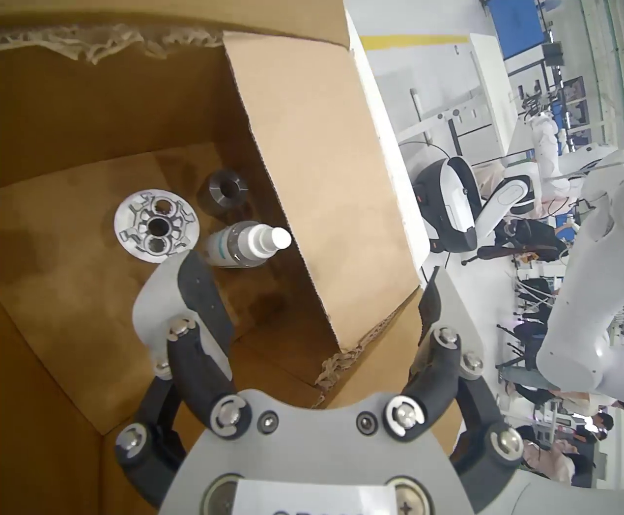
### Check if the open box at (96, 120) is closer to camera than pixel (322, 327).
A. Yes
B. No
A. Yes

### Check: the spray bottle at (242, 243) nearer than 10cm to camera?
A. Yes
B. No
B. No

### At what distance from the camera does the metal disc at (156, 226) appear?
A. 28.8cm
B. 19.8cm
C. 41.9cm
B. 19.8cm

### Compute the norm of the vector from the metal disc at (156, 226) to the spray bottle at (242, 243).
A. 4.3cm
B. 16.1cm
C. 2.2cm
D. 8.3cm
D. 8.3cm

